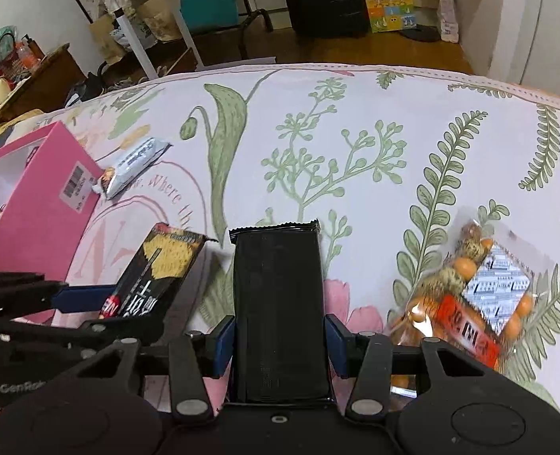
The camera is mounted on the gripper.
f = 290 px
The vector from the pink box at pixel (40, 202) to the plain black packet at pixel (280, 318) has a length of 27.2 centimeters.
The vector from the spot at (484, 112) to the spot at (218, 308) has a length of 32.8 centimeters.
The vector from the spot at (169, 79) to the spot at (522, 311) has a length of 55.7 centimeters.
The vector from the spot at (187, 117) to the spot at (144, 211) has a length of 14.1 centimeters.
The depth of the spot at (522, 311) is 14.0 centimeters.
The camera is separated from the plain black packet at pixel (280, 318) by 13.5 centimeters.
